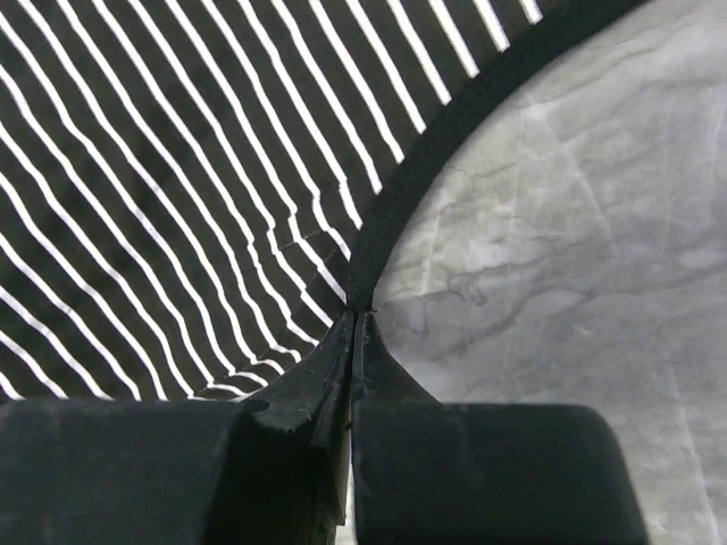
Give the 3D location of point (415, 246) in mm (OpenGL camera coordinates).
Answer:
(14, 7, -142)

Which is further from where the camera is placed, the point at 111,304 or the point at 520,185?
the point at 111,304

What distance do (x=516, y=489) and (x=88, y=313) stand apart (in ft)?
0.645

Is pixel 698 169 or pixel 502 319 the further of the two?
pixel 502 319

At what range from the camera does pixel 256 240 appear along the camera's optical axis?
0.157 metres

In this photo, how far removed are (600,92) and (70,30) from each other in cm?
16.8

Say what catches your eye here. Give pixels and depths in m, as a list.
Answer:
- bare desk (568, 261): 0.131 m

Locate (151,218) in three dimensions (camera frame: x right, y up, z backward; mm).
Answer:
(-81, 19, -163)

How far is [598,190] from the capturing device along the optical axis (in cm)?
12.4

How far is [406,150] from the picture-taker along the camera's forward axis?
133mm

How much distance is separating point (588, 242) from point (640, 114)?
3.6 cm

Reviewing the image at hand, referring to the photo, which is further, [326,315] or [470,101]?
[326,315]

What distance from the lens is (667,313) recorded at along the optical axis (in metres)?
0.128

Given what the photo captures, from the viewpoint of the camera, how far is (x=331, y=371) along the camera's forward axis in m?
0.094

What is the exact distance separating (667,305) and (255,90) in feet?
0.458

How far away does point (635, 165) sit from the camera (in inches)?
4.71

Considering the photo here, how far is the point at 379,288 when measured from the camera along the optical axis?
14.9 centimetres

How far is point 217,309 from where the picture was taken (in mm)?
169
